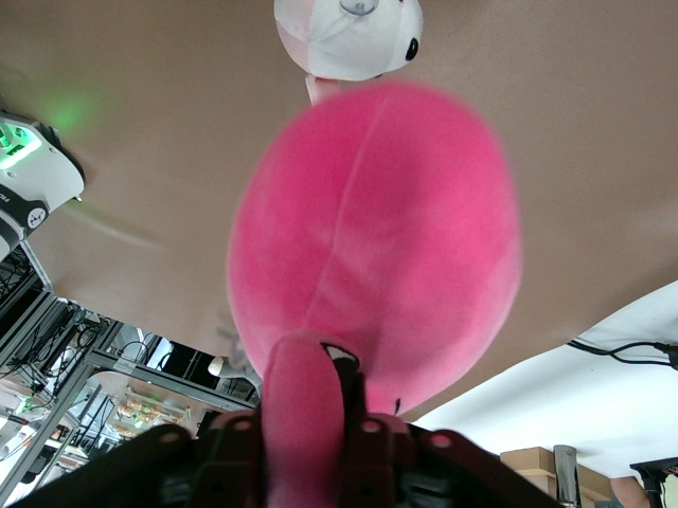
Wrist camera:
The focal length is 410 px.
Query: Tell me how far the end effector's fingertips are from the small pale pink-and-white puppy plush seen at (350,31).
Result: 25.5 cm
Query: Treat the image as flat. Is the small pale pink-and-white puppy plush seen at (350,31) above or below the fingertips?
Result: above
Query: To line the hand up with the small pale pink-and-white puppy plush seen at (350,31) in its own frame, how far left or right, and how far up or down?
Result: 1.6 cm right / 21.1 cm up
